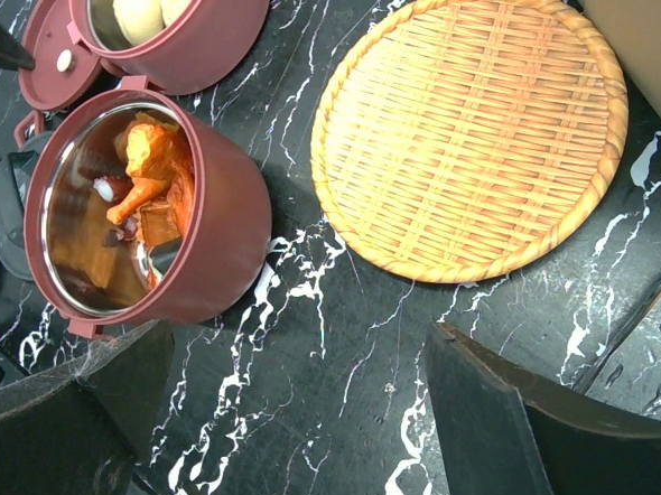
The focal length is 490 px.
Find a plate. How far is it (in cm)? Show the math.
Position in the image: (472, 134)
Edge pixels: (312, 142), (624, 142)
Apparent size = 624 - 312 = 312 px
Physical size ≈ 17.6 cm
Distance = focal length · physical size / apparent size = 490 · 17.6 / 312 = 27.6 cm
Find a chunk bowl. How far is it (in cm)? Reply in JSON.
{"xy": [225, 224], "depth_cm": 28.2}
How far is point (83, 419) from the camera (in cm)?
9.4
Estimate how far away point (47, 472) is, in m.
0.08
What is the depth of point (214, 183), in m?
0.27
